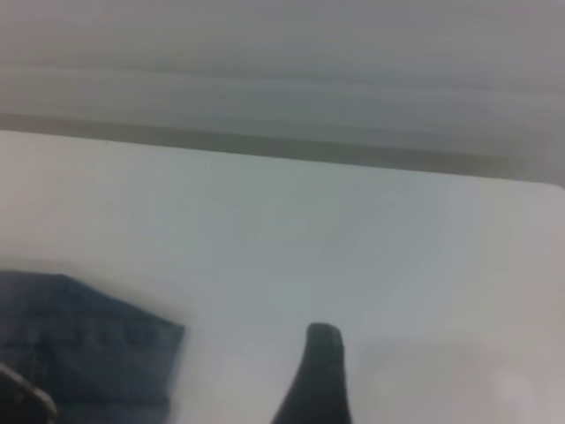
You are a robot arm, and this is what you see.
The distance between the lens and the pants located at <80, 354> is 49.0 centimeters.
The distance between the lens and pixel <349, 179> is 57.5 centimeters.
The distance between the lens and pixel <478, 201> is 56.0 centimeters.
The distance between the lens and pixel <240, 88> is 59.8 centimeters.
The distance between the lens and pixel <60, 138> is 61.1 centimeters.
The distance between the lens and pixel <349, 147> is 69.2 centimeters.
